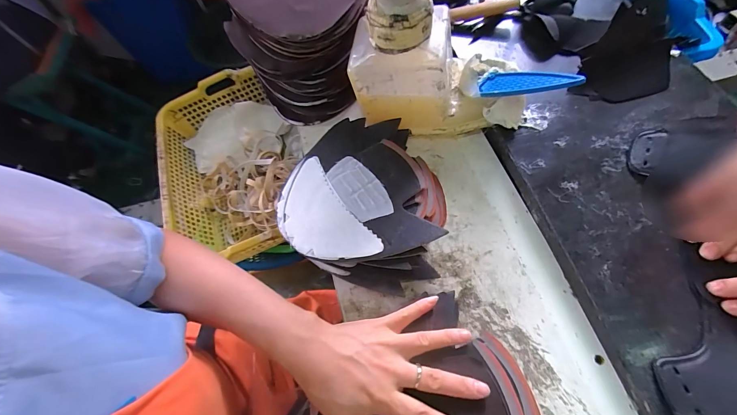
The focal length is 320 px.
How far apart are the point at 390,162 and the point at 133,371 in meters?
0.312

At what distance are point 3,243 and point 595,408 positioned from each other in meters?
0.482

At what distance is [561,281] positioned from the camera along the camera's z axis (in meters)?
0.362

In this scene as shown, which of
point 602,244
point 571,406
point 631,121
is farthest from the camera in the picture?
point 631,121

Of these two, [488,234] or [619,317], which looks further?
[488,234]

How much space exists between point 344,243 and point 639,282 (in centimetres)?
30.9

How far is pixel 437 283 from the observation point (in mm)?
373

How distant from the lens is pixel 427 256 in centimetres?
38.8

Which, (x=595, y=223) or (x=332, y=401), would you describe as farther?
(x=595, y=223)

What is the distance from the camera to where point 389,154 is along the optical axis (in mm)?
413

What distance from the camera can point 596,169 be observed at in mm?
394

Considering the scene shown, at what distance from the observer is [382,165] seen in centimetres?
40.2

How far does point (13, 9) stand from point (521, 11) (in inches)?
58.80

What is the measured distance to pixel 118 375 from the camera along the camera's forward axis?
0.186 meters

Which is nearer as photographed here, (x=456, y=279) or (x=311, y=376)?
(x=311, y=376)

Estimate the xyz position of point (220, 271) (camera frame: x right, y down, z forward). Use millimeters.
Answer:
(-150, 65, 328)

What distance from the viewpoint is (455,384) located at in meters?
0.286

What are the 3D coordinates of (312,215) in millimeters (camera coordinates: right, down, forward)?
(-66, 9, 379)

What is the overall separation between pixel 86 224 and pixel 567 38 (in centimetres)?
64.1

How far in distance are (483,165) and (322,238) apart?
24.4 centimetres

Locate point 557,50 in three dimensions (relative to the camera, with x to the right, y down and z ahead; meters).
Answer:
(0.290, -0.242, 0.492)

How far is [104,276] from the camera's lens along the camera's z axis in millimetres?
252

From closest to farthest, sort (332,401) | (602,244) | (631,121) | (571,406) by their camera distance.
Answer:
(332,401) < (571,406) < (602,244) < (631,121)
